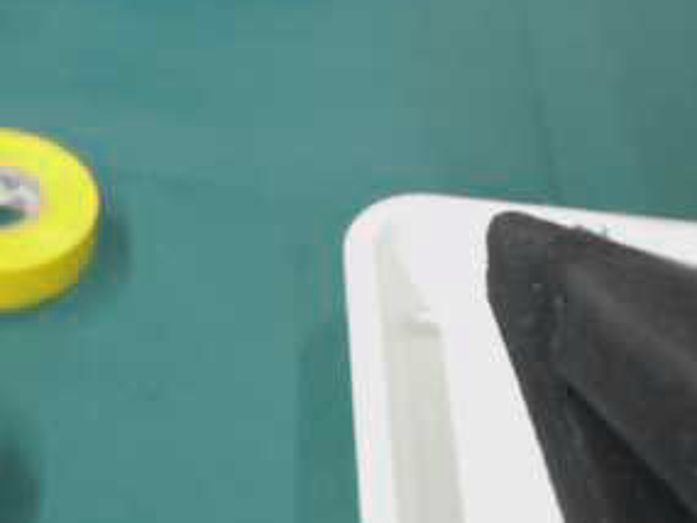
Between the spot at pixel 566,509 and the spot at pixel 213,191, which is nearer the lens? the spot at pixel 566,509
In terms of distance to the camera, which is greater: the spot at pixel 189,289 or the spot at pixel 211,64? the spot at pixel 211,64
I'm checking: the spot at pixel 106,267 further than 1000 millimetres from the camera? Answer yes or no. no
